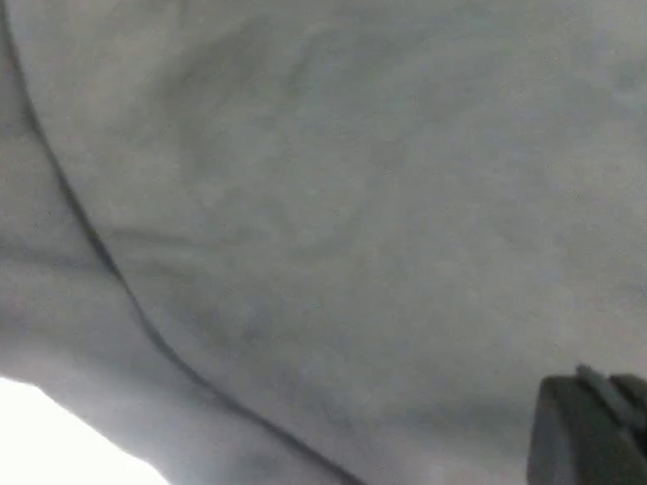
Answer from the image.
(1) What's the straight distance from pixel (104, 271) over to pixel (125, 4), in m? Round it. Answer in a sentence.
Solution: As the crow flies, pixel (104, 271) to pixel (125, 4) is 0.08 m.
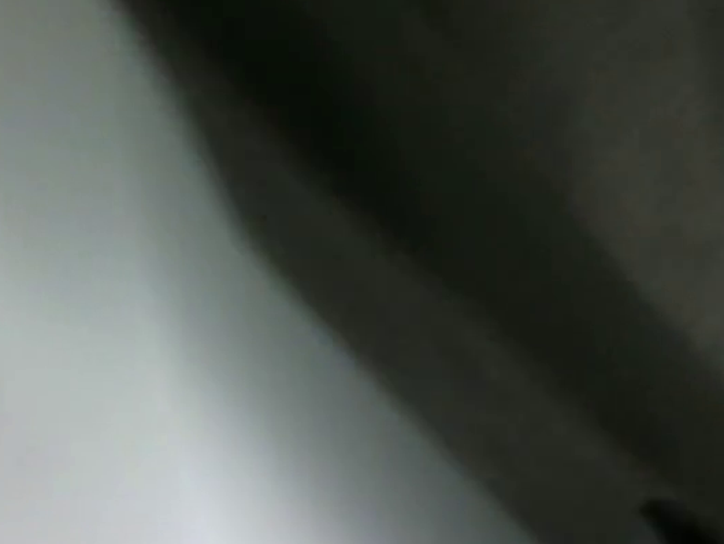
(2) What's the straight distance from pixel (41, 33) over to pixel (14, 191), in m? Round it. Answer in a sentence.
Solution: As the crow flies, pixel (41, 33) to pixel (14, 191) is 0.02 m.
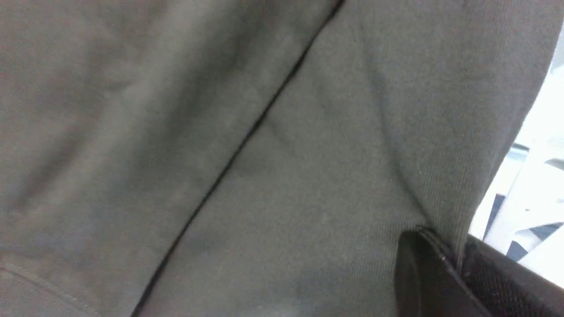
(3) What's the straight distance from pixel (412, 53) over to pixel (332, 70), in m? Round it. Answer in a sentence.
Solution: As the crow flies, pixel (412, 53) to pixel (332, 70) is 0.03 m.
